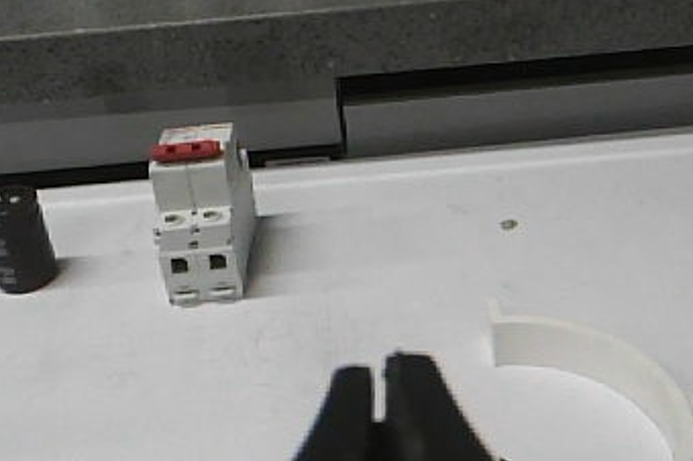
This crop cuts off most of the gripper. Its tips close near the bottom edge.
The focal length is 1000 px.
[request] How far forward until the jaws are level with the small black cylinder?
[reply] 33.8 centimetres
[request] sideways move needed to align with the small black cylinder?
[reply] Left 17.8 centimetres
